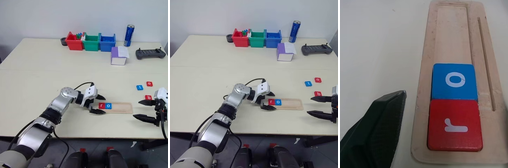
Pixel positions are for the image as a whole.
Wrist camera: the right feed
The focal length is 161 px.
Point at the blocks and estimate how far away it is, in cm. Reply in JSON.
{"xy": [455, 124], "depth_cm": 9.8}
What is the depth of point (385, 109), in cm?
7.2
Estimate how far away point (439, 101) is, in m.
0.106
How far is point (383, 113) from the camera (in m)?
0.069
